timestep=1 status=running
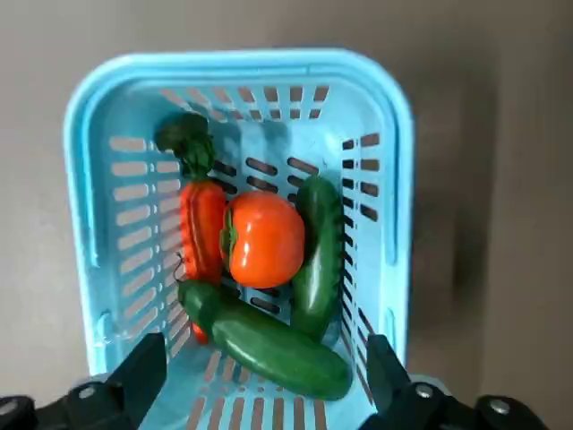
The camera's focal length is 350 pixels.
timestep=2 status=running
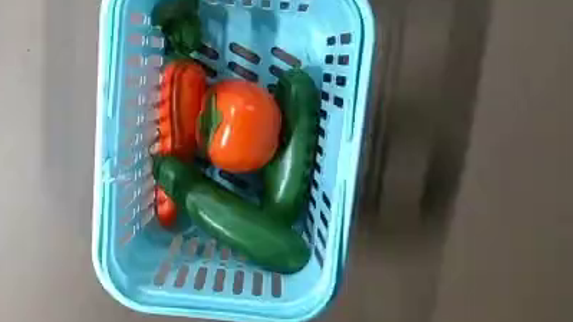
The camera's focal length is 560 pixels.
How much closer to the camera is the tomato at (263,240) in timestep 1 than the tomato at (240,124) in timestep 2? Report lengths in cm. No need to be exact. 21 cm.
